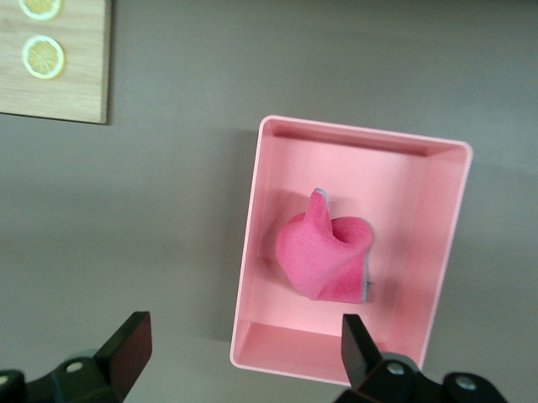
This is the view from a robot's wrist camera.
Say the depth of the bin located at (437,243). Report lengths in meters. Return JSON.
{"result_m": 0.410}
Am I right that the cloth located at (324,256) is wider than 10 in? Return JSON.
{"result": false}
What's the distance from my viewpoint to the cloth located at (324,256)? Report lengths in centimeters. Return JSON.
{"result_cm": 42.7}
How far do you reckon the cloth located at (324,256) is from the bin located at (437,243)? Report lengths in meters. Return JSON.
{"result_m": 0.144}
